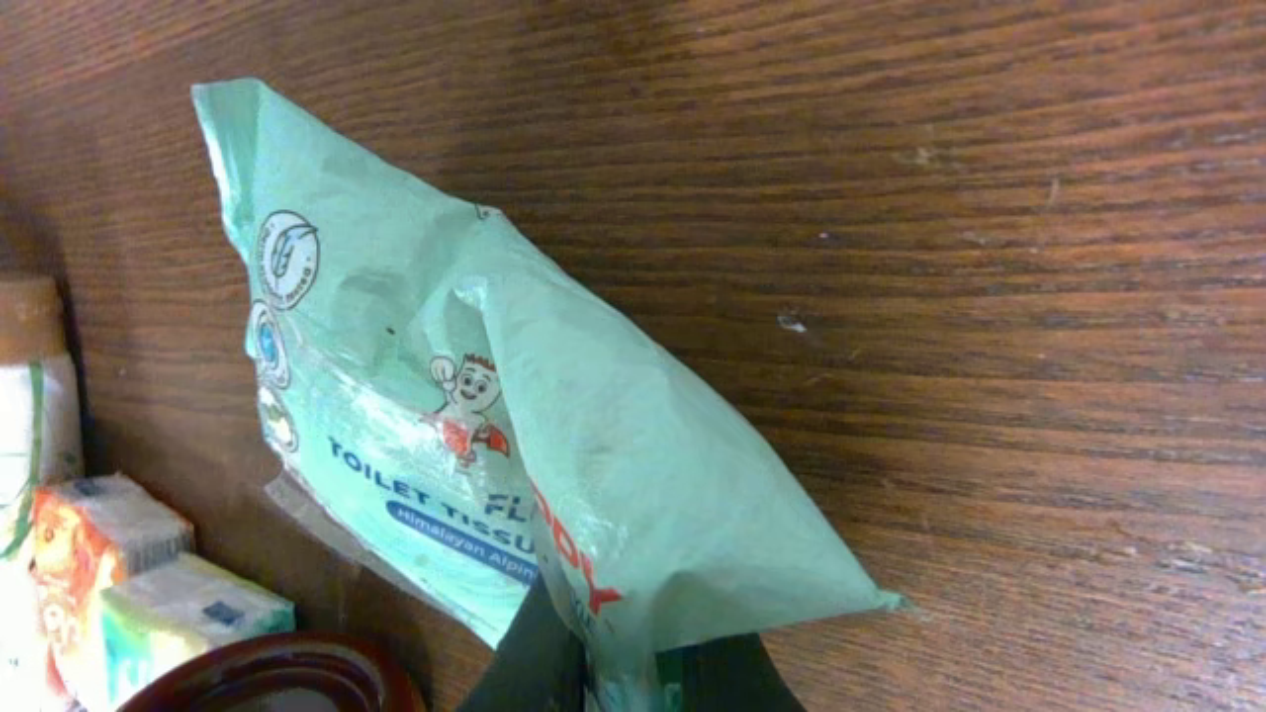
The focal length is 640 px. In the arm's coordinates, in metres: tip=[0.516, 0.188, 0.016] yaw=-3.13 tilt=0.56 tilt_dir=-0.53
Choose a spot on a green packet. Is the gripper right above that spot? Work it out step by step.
Green packet: pixel (578, 422)
Spot straight below the gripper: (688, 530)
Gap right in the image ≈ 0.003 m
Gap up in the image ≈ 0.030 m
Image right, in the arm's axes = (cos(yaw), sin(yaw)) = (cos(-3.13), sin(-3.13)) = (-1.000, -0.012)
Image up, in the arm's axes = (-sin(yaw), cos(yaw)) = (0.012, -1.000)
Move = gap right · image right + gap up · image up = 0.003 · (-1.000, -0.012) + 0.030 · (0.012, -1.000) = (-0.003, -0.030) m
Target = tip + move = (0.516, 0.188) + (-0.003, -0.030) = (0.513, 0.158) m
Distance to move = √((-0.003)² + (-0.030)²) = 0.030 m
Lined up (within 0.02 m)? 0.030 ≥ 0.02, so no
